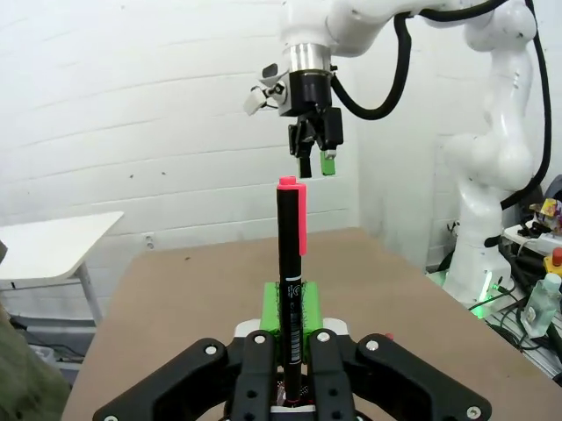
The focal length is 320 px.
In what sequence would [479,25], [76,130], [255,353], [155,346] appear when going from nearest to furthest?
[255,353] < [155,346] < [479,25] < [76,130]

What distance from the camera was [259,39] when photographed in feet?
4.607

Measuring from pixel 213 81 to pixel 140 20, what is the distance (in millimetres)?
517

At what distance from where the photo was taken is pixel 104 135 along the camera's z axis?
1.393 metres

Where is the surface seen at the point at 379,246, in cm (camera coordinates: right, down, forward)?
(22.6, 7.2, 69.9)

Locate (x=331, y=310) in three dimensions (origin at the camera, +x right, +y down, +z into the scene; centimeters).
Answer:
(8.0, 15.1, 48.0)

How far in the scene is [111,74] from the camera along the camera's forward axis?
1317mm

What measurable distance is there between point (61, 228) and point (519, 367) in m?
1.282

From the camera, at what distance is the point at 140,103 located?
1389mm

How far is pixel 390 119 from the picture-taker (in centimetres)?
160.0

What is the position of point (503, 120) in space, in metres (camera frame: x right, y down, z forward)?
(0.465, -0.196, 0.529)

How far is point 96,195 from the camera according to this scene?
1.464m

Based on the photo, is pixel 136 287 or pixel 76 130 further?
pixel 76 130

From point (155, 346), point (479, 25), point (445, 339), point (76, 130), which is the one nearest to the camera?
point (445, 339)

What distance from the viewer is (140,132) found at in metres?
1.430

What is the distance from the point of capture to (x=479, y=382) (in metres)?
0.293

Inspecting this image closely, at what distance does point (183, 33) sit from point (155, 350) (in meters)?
1.456

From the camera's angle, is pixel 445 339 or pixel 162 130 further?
pixel 162 130

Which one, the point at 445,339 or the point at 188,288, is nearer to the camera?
the point at 445,339

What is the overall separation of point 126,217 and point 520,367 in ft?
5.509

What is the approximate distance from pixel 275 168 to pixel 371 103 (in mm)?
613

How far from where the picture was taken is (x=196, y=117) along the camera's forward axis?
1.462 metres

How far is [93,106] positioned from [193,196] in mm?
710
